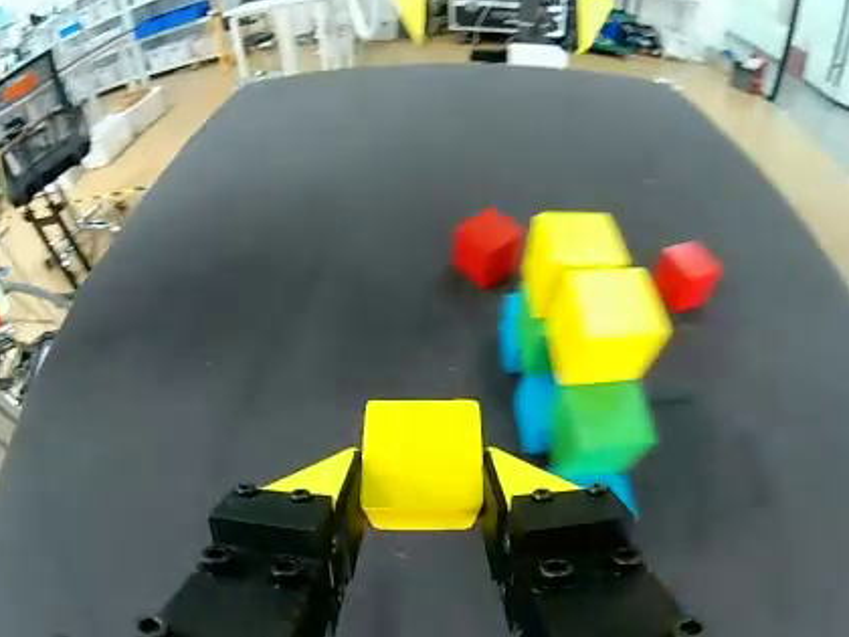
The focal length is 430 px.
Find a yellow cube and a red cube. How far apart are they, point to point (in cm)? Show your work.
Yellow cube: at (607, 324), depth ~ 12.6 cm
Red cube: at (490, 237), depth ~ 24.6 cm
Offset across the image ~ 4.9 cm
Depth offset = 24.6 - 12.6 = 12.0 cm
Total distance = sqrt(offset across the image**2 + depth offset**2) = sqrt(4.9**2 + 12.0**2) = 13.0 cm
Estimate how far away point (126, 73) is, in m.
3.167
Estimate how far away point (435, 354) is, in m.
0.228
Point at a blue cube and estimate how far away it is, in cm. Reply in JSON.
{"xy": [534, 395], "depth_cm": 17.9}
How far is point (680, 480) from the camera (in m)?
0.173
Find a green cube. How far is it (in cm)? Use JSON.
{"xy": [607, 433], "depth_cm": 13.3}
